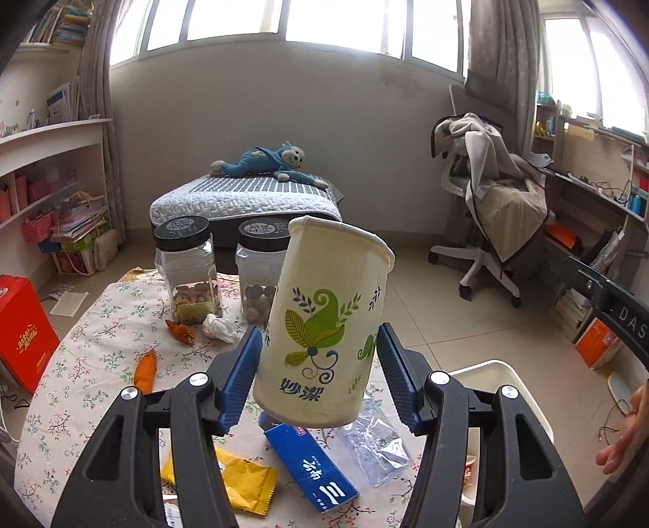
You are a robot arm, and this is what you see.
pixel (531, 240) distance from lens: 28.0 inches
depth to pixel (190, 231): 12.9 inches
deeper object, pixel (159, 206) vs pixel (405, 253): pixel (405, 253)
